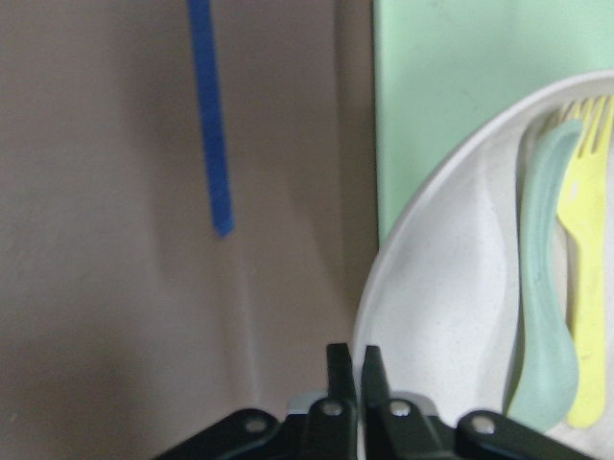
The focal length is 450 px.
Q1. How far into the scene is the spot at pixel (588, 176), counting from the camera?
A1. Approximately 18.7cm.

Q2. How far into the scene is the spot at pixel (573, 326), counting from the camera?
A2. Approximately 20.1cm.

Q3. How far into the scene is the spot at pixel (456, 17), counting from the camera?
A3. Approximately 22.9cm.

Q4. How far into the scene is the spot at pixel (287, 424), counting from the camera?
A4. Approximately 10.7cm.

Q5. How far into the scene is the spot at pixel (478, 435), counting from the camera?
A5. Approximately 9.8cm.

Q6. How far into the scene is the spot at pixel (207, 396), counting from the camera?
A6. Approximately 22.3cm.

